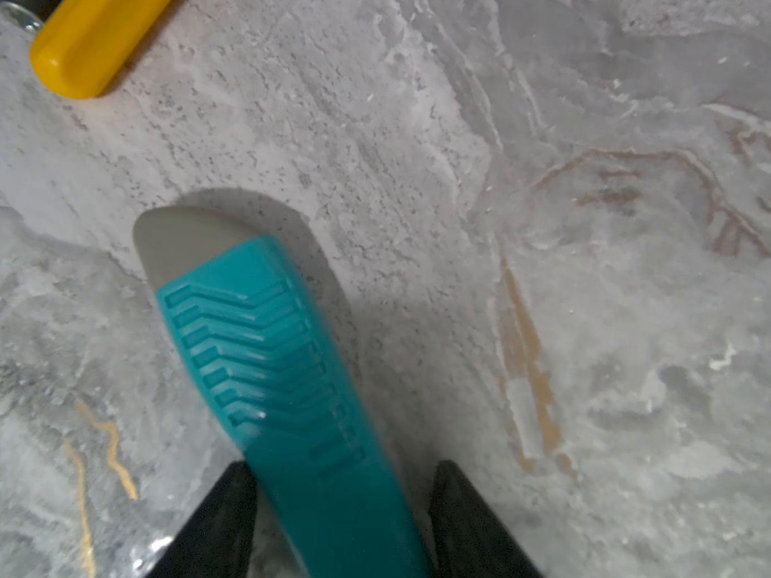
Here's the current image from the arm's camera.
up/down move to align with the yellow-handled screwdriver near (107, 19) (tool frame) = up: 3.9 inches
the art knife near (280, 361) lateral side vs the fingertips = left
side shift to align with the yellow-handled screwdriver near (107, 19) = left: 2.4 inches
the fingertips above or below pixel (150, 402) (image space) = below
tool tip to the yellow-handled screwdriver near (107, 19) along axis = 2.0 inches
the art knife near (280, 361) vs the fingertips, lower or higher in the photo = higher
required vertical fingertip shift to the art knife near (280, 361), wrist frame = up: 1.5 inches
